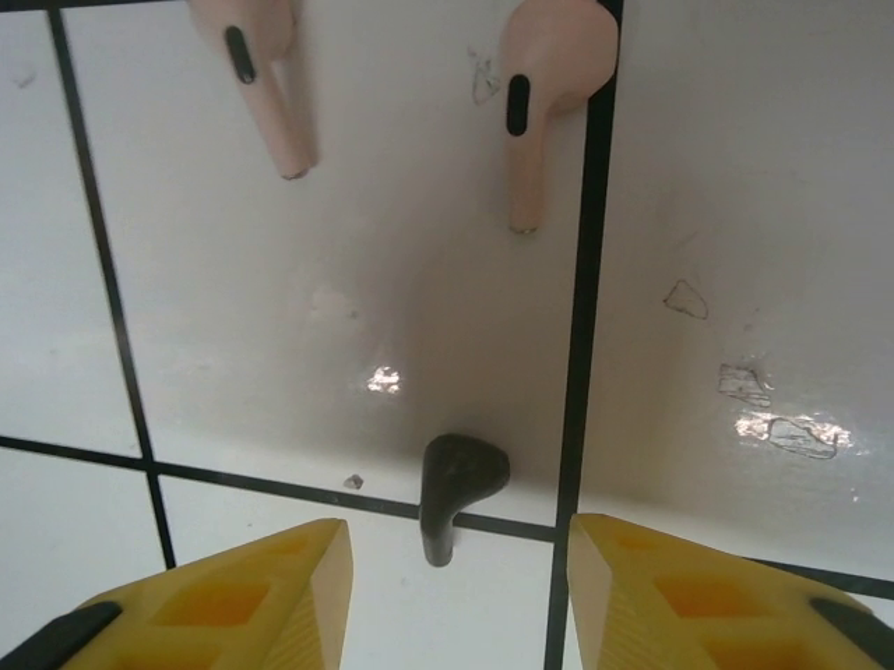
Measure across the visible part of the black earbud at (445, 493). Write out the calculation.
Actual size ≈ 2.2 cm
Endpoints: (420, 528), (484, 441)
Size in pixels = √((484 − 420)² + (528 − 441)²) = 108 px
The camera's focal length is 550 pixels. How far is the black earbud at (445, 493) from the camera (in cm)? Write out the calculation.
Depth = focal length × actual size / size in pixels = 550 × 2.2 / 108 = 11.2 cm
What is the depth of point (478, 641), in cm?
12.5
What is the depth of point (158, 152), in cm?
10.5
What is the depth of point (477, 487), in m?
0.103
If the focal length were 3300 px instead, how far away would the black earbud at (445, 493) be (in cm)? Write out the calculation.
Depth = focal length × actual size / size in pixels = 3300 × 2.2 / 108 = 67.2 cm
